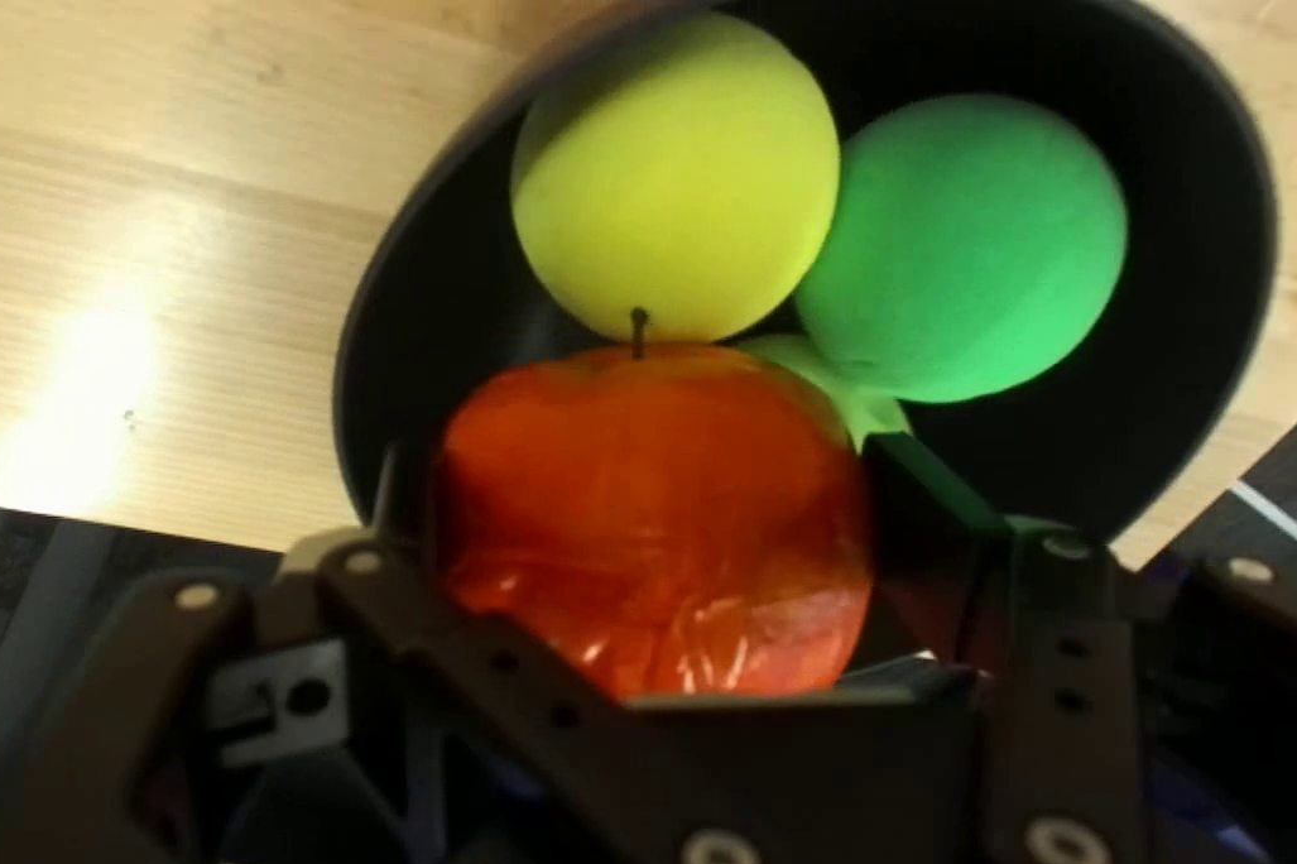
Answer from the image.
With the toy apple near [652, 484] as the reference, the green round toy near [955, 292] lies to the right in the picture.
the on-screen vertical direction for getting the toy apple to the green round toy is up
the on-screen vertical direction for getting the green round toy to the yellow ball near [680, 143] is up
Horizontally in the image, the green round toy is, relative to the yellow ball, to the right.
